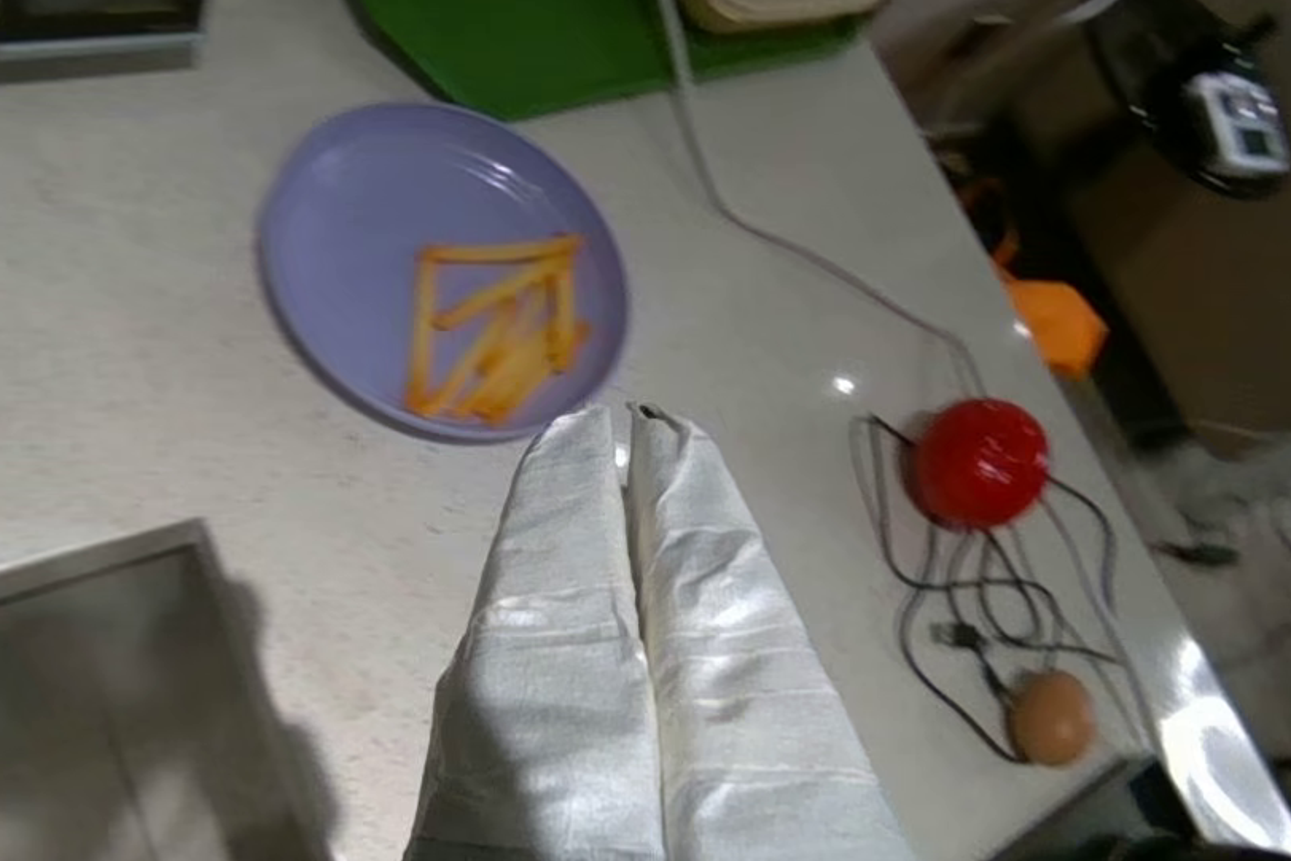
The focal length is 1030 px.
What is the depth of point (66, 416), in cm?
44.7
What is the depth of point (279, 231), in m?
0.498
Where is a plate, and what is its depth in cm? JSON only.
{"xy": [413, 175], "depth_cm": 54.9}
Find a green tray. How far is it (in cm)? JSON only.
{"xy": [505, 5], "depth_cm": 62.6}
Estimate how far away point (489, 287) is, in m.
0.547
